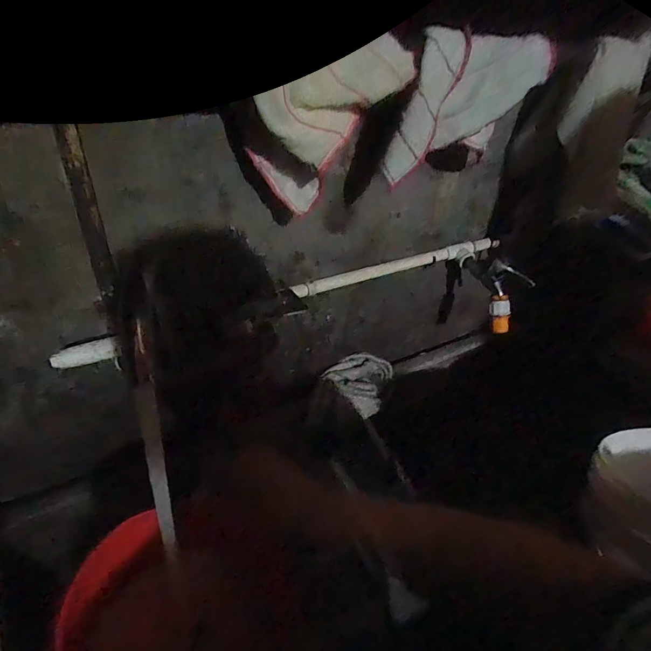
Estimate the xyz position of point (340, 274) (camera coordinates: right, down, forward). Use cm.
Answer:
(2.4, -8.2, 67.9)

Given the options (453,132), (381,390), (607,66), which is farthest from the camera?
(381,390)

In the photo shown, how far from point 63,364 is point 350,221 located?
1.390 feet

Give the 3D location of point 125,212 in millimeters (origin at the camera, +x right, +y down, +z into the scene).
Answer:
(-226, -128, 482)

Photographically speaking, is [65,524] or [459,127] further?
[65,524]

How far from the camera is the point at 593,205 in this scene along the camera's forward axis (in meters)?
0.860

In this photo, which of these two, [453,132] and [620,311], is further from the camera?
[620,311]

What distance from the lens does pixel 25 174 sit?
0.427 meters

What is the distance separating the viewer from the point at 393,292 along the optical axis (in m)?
0.781

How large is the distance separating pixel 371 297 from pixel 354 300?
1.43 inches

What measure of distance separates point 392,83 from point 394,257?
0.342 m

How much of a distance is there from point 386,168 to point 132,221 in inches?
11.83

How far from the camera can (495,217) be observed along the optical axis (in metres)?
0.798

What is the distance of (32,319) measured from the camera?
19.21 inches

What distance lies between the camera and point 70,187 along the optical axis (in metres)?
0.436

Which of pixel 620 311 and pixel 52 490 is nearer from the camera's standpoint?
pixel 52 490

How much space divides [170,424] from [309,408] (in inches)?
12.67

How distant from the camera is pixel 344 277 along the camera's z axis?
683 mm

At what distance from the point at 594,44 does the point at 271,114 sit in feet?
1.559

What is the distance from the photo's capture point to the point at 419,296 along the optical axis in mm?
825

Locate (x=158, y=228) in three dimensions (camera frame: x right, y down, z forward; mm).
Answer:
(-197, -115, 504)

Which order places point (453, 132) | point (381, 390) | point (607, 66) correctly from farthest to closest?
point (381, 390), point (607, 66), point (453, 132)

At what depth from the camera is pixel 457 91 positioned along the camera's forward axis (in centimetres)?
47.5
